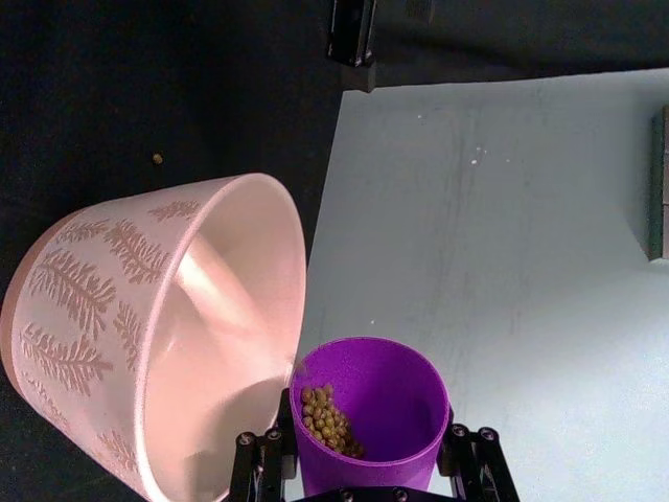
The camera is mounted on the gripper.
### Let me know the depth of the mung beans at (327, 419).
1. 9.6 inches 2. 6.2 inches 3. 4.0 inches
2

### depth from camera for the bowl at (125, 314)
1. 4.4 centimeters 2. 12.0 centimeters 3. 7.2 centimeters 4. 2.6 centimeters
2

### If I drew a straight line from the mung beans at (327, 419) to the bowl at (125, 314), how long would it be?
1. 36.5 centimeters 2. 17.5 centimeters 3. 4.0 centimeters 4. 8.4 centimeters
4

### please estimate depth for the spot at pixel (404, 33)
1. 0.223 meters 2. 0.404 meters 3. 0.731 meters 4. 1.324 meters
3

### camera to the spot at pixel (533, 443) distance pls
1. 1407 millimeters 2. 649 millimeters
2

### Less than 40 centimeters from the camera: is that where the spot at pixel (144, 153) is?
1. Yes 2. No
1

